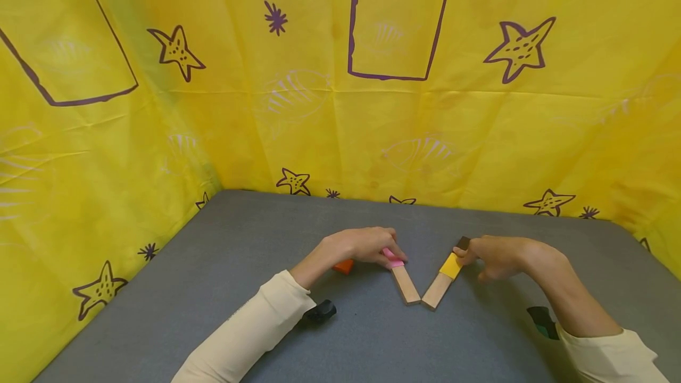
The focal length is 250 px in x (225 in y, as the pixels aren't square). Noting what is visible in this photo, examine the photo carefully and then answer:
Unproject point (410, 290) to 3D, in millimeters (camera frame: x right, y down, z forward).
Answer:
(115, 194, 432)

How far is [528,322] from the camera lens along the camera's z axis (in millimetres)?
395

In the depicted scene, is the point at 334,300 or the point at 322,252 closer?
the point at 322,252

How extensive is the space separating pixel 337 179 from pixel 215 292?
371mm

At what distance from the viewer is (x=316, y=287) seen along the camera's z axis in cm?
45.3

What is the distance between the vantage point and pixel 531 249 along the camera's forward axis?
1.061ft

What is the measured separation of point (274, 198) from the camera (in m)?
0.66

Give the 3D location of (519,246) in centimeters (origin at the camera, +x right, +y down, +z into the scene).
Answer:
(23.6, 8.4, 33.4)

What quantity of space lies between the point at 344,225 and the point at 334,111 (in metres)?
0.29

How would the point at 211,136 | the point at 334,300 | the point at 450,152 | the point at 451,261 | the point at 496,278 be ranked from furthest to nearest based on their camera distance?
the point at 211,136
the point at 450,152
the point at 451,261
the point at 334,300
the point at 496,278

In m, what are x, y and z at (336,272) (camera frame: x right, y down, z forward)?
(-0.015, 0.175, 0.476)

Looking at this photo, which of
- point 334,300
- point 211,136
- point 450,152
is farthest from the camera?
point 211,136

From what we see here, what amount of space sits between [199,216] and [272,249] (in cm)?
23.1

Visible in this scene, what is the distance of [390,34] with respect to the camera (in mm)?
406

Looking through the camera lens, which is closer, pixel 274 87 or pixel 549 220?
pixel 274 87

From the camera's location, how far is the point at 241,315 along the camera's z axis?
0.33 meters

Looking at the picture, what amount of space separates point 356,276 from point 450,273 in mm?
176

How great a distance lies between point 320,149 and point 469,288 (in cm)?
43.8

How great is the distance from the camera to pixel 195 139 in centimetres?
62.4

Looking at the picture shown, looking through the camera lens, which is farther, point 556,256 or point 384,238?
point 384,238

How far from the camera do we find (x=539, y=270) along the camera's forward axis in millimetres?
310

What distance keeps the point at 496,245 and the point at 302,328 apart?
327mm

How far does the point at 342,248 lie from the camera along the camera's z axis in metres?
0.38
